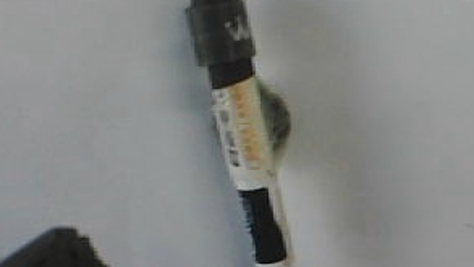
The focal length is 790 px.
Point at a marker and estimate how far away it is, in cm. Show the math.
Pixel: (219, 26)
Edge pixels: (224, 154), (271, 143)
Size in the image = √((271 - 224)² + (154 - 143)²) = 48 px
True size ≈ 1.7 cm
Depth = focal length × true size / size in the image = 790 × 1.7 / 48 = 28.0 cm
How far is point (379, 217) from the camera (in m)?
0.312
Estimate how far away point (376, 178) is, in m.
0.309
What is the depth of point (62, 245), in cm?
10.4
